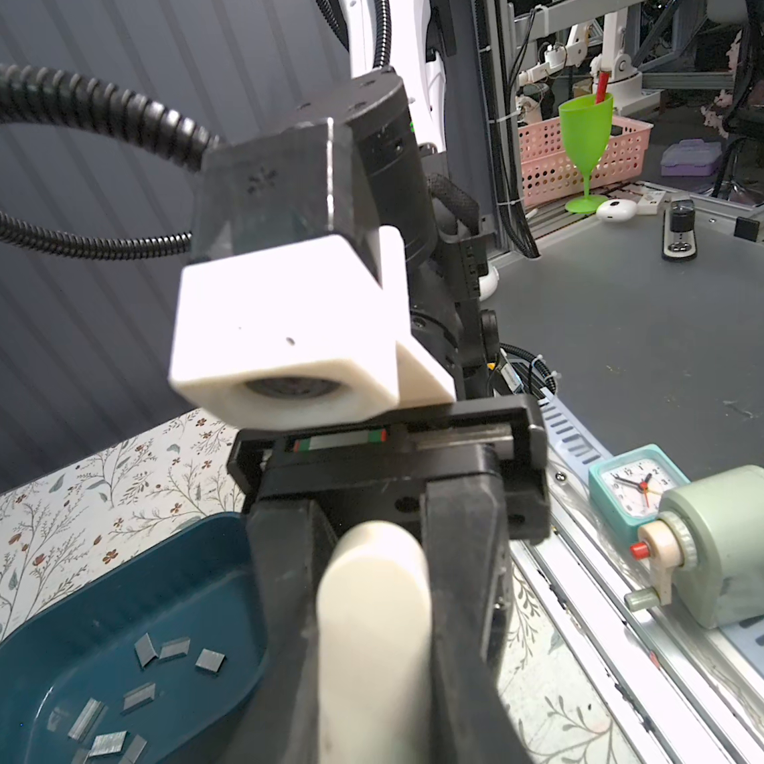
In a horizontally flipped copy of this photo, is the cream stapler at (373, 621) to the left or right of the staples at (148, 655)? left
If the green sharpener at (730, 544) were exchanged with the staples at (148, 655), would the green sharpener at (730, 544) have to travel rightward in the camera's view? no
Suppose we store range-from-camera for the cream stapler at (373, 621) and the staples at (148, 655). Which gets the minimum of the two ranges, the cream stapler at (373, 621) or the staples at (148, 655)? the cream stapler
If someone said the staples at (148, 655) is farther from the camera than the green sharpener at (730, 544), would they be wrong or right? right
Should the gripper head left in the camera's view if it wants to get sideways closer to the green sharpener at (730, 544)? no
